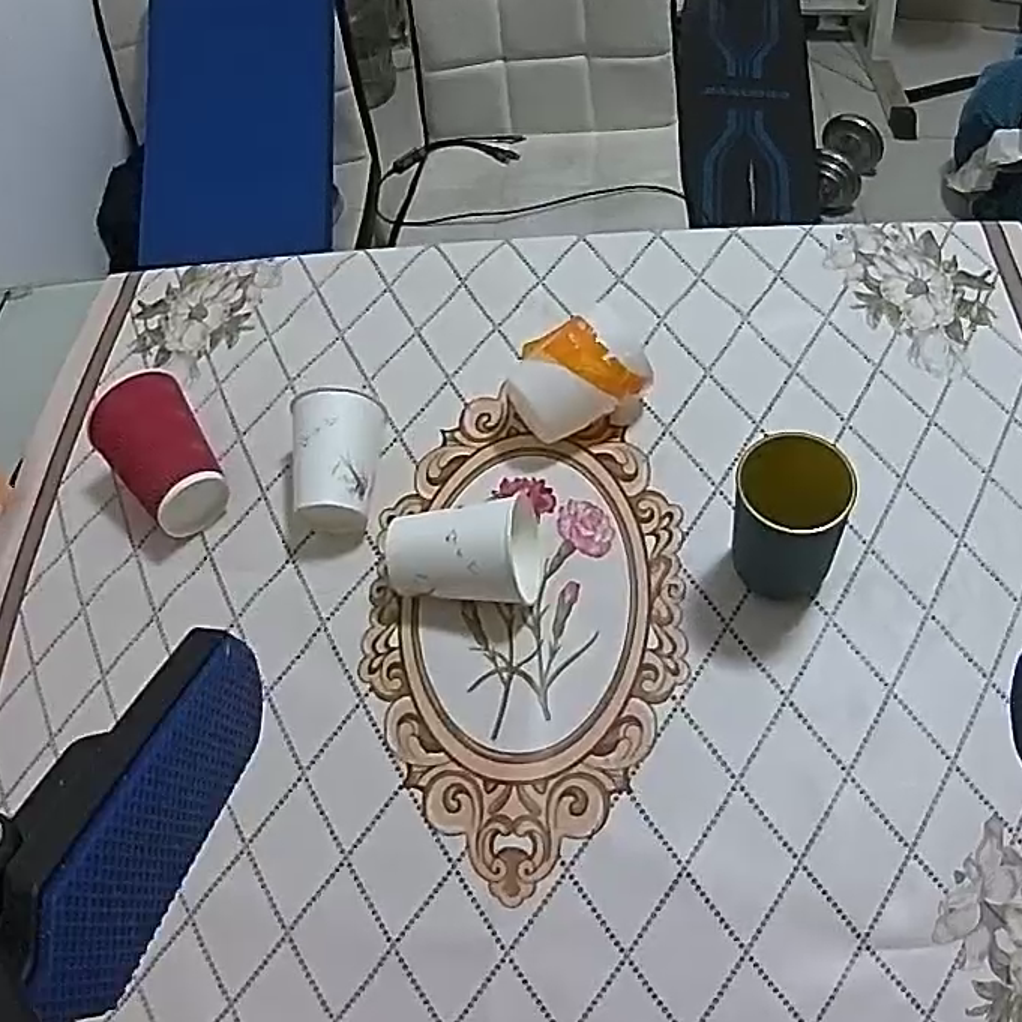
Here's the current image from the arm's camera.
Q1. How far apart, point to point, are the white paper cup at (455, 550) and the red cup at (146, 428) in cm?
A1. 26.9

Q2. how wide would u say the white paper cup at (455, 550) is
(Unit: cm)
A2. 6.0

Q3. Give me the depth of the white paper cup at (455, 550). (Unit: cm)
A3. 57.2

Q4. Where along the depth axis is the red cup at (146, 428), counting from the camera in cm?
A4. 62.9

